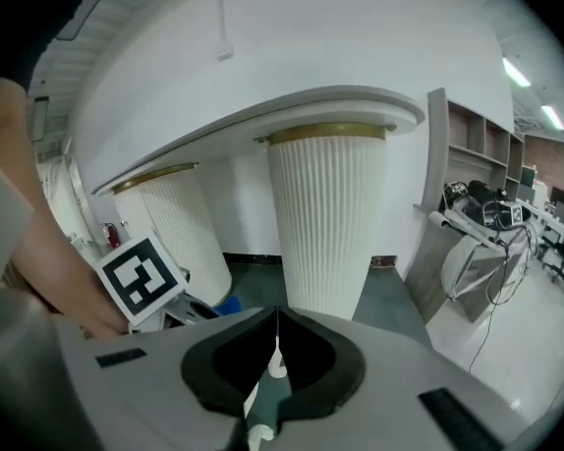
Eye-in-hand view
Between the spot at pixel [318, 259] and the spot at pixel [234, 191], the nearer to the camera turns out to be the spot at pixel [318, 259].
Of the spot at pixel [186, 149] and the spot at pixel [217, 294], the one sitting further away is the spot at pixel [217, 294].
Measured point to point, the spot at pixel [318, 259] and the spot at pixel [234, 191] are 67 centimeters apart.
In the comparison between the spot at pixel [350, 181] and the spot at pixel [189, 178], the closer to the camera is the spot at pixel [350, 181].
